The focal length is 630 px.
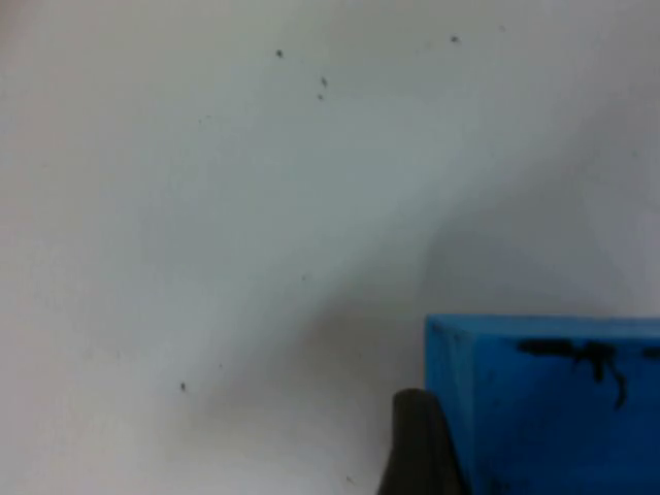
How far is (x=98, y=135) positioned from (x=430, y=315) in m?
0.081

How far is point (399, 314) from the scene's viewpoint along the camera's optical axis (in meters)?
0.138

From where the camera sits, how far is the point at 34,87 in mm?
136

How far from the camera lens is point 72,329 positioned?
0.451 feet

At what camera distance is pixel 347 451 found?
139mm

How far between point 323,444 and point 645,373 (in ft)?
0.245

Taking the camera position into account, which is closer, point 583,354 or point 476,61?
point 583,354

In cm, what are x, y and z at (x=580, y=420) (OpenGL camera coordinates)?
(3.3, -2.0, -8.3)

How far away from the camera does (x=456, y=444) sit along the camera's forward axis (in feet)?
0.324

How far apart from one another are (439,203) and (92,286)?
78mm

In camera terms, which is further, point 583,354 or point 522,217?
point 522,217

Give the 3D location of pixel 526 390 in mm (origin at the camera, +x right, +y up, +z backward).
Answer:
(26, -17, -84)

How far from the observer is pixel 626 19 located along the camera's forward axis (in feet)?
0.447

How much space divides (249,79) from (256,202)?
26 millimetres

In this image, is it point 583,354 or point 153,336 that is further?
point 153,336

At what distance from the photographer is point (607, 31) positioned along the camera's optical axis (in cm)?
13.6

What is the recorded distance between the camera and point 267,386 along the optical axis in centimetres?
13.8

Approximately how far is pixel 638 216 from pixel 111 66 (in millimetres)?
118

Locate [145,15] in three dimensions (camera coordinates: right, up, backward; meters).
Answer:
(-0.039, 0.054, -0.136)

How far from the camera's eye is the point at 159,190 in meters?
0.137

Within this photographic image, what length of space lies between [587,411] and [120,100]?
0.360 ft
